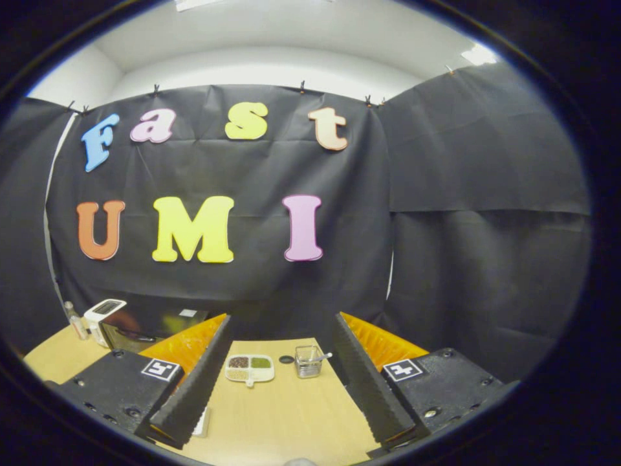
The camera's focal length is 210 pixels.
extra camera distance the spot at (123, 294) compared to the spot at (367, 336) (centimeters) = 49.8
distance from camera to the spot at (451, 208) (centimeters) = 63.4
depth order the spot at (262, 347) vs the spot at (281, 167) - farther = spot at (281, 167)
direct distance the spot at (281, 167)–the spot at (367, 336) (centimeters) = 86.0
the spot at (186, 149) depth estimate (centimeters) = 73.2
